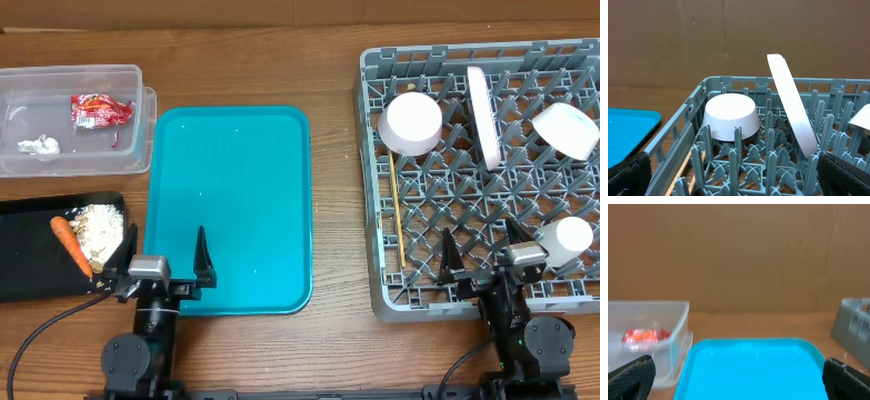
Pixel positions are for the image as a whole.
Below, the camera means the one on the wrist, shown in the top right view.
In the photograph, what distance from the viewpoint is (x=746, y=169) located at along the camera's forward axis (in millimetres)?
301

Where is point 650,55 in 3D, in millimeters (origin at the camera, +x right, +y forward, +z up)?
(-324, 634, 157)

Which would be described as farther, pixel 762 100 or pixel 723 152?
pixel 762 100

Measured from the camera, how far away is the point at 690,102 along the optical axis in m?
0.37

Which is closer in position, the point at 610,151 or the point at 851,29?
the point at 610,151

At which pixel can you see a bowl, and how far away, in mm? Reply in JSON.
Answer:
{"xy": [731, 115], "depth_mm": 315}

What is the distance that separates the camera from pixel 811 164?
22.7cm

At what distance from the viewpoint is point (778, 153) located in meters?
0.32

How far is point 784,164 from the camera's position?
322 millimetres

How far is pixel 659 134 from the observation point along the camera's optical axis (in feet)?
0.84

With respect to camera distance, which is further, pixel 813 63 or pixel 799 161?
pixel 813 63

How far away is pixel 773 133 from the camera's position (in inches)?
10.76

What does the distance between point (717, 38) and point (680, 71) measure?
188mm

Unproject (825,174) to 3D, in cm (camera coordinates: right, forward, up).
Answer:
(4.3, 8.8, -3.8)

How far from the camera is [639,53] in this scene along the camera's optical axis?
0.64m

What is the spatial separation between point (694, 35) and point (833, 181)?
0.59 meters

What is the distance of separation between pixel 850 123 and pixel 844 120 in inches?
2.99

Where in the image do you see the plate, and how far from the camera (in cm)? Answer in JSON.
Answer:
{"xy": [793, 106], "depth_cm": 22.4}

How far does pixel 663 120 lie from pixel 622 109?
0.17m
